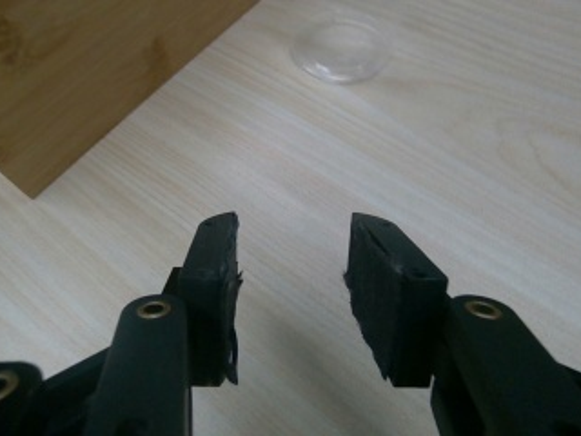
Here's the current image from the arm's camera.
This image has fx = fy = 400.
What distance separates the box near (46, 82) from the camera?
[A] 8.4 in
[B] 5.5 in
[B]
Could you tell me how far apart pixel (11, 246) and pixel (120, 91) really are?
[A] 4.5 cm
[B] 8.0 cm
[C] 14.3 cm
[B]
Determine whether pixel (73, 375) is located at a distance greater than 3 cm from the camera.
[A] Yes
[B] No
[A]
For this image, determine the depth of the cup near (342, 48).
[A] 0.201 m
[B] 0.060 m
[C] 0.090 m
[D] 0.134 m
[A]
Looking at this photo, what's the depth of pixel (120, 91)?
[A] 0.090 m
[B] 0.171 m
[B]
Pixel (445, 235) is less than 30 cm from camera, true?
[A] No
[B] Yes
[B]
